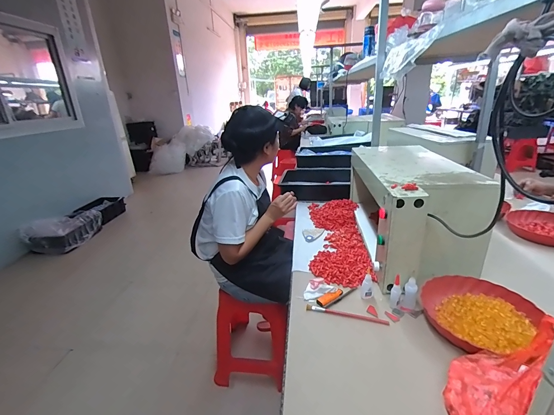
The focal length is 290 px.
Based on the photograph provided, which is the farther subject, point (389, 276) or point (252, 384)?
point (252, 384)

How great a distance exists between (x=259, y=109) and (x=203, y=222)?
485 millimetres

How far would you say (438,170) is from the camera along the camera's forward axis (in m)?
0.883

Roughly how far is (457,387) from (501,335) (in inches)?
7.88

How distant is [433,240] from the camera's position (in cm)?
73.7

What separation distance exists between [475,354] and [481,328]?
9.8 cm

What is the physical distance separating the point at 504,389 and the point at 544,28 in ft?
1.670

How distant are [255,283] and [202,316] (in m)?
0.807

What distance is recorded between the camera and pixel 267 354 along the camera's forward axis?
1.520 m

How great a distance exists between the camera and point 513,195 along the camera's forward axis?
4.593 ft

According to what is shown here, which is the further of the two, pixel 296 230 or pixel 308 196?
pixel 308 196

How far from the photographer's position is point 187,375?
4.817 ft

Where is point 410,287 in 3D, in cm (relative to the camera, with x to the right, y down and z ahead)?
(33.6, 20.2, 71.7)

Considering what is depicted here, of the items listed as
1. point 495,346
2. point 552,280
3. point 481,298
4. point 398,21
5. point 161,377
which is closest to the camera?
point 495,346

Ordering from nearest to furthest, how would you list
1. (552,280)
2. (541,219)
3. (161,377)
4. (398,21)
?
(552,280) → (541,219) → (398,21) → (161,377)

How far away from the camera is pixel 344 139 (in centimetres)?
225.7

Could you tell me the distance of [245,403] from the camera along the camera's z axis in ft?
4.081

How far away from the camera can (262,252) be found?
1.184m

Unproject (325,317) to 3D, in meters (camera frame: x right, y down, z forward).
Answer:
(0.125, 0.281, 0.730)

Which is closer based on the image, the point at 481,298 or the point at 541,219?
the point at 481,298

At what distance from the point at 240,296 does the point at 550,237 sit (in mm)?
1155

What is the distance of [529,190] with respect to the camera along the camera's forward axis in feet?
4.656

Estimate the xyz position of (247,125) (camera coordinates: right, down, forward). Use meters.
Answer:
(-0.103, -0.290, 1.011)
